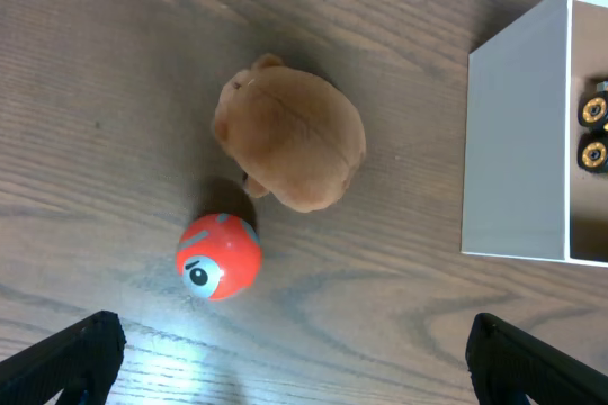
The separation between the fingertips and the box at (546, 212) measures 8.6in.
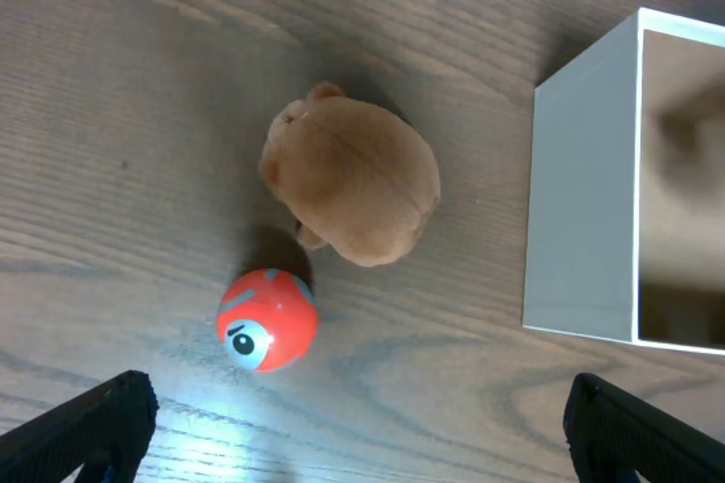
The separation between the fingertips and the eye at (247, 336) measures 5.8in.
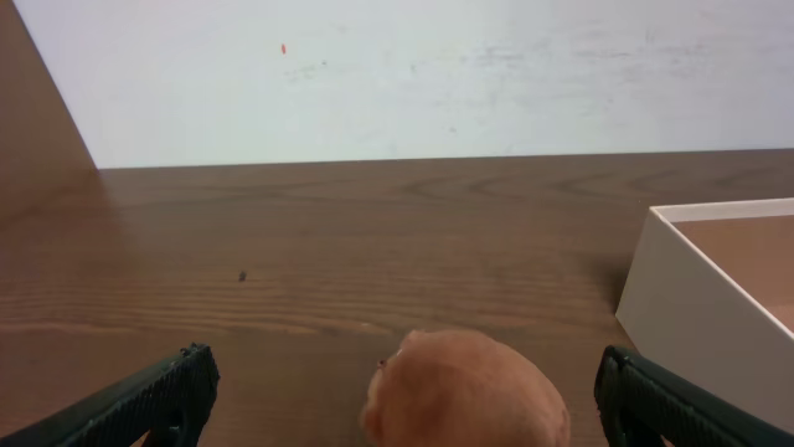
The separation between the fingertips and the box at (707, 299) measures 8.7in.
